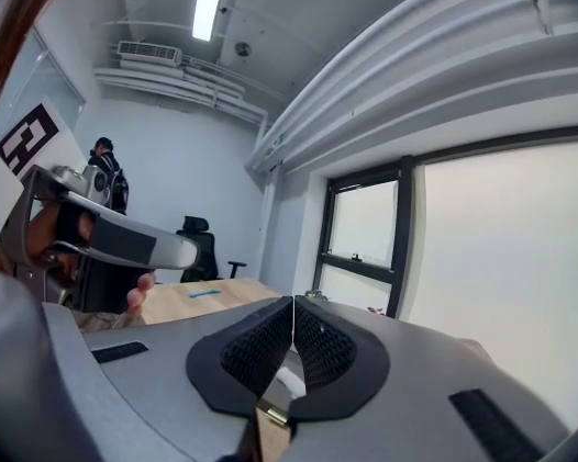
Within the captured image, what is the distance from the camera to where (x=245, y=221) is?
247.7cm

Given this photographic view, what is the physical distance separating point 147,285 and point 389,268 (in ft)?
4.38

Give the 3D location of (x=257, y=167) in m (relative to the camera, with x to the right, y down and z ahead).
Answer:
(-0.468, -0.939, 2.321)

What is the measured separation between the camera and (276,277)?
2085 millimetres

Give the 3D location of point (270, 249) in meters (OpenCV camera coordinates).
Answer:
(-0.255, 0.265, 2.332)

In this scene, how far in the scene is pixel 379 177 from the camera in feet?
4.08

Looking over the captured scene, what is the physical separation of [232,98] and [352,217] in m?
2.22

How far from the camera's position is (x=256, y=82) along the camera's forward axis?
6.064 ft

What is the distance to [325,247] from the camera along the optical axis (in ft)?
5.81

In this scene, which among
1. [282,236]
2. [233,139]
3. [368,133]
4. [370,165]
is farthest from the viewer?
[233,139]

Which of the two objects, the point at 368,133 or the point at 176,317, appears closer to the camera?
the point at 176,317

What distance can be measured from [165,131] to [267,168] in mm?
1656

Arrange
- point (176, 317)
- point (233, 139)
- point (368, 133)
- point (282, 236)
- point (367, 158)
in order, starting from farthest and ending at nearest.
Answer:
point (233, 139) → point (282, 236) → point (367, 158) → point (368, 133) → point (176, 317)

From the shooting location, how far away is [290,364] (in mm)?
394

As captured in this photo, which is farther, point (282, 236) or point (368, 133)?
point (282, 236)

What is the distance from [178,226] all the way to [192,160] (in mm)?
960

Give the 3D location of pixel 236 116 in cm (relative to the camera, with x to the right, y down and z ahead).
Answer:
(-87.5, -186.7, 230.5)

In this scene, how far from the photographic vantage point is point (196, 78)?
1.55m

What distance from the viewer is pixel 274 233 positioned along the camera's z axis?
2335 mm

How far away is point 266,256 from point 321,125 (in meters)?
1.77

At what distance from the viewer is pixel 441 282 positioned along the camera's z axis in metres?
0.80

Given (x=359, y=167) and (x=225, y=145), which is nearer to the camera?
(x=359, y=167)

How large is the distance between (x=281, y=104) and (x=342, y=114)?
183.3cm
